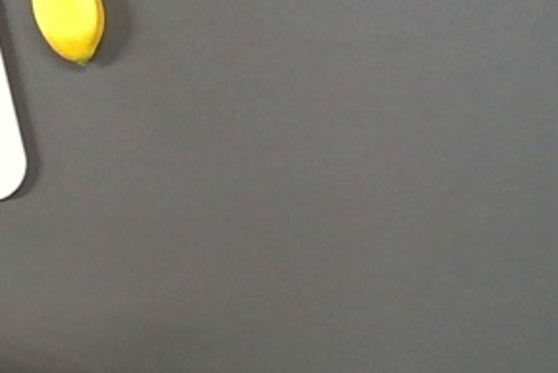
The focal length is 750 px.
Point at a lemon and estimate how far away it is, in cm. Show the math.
Position in the image: (66, 2)
Endpoints: (37, 19), (101, 3)
Apparent span = √((101 − 37)² + (19 − 3)²) = 66 px
Physical span ≈ 5.5 cm
Distance from the camera = focal length × physical span ÷ apparent span = 750 × 5.5 ÷ 66 = 62.5 cm
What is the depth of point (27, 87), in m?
0.664
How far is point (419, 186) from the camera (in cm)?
65.8
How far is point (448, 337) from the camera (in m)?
0.677
